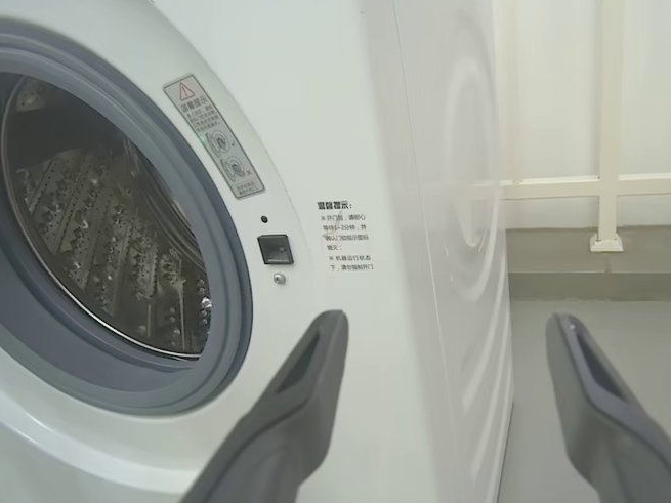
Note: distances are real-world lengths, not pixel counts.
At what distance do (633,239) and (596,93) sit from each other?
14.32 inches

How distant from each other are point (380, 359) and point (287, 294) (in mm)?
86

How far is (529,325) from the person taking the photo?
1.027 metres

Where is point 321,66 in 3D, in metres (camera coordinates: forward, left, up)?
(0.283, 0.007, 0.099)

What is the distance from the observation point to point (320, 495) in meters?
0.434

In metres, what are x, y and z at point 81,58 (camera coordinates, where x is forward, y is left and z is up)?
(0.370, 0.163, 0.125)

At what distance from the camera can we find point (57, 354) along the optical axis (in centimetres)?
55.1

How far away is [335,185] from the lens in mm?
307

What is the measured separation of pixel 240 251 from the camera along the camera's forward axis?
1.268ft

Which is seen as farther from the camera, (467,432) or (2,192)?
(2,192)

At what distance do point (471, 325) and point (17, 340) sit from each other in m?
0.442

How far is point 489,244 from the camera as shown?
561 millimetres

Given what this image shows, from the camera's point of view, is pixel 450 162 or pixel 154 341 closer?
pixel 450 162

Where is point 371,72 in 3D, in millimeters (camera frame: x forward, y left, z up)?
(274, -19, 95)

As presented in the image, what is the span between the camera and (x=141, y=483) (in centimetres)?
53.6

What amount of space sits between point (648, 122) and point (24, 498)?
50.52 inches

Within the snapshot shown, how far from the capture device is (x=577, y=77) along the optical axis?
1062mm

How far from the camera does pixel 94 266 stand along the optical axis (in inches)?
29.55

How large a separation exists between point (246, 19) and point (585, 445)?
27.9 centimetres

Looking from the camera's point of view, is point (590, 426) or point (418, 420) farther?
point (418, 420)

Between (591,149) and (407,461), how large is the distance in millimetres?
984

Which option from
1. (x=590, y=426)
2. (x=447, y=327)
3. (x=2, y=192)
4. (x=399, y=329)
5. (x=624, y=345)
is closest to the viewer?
(x=590, y=426)

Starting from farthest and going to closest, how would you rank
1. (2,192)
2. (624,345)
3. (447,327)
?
1. (624,345)
2. (2,192)
3. (447,327)
